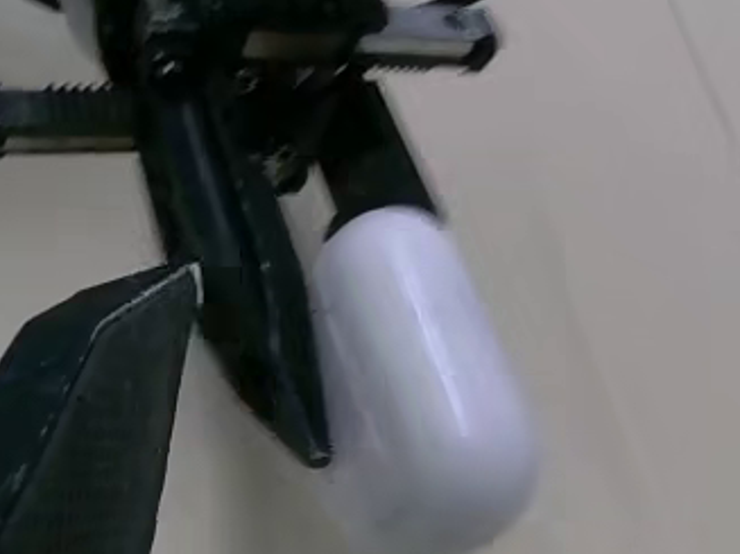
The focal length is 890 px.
At what distance from the camera does the spot at (385,448) appear? Roughly 11.4 cm
What depth would a depth sensor at the camera report for the spot at (465,509)? Roughly 11.0 cm
Tell me how far it is between the spot at (241,46) and the spot at (26,111). Roughly 4.0 cm
In this picture, how far from the camera is the spot at (26,111)? Roughly 16.0 cm
distance camera the spot at (89,401) Roughly 7.3 cm
camera to the spot at (204,118) distance pls Roughly 15.7 cm
For this image, is the spot at (241,46) less than 9 cm away from the camera? Nope
Has the spot at (229,89) got more than 20 cm of space between it and the camera? Nope
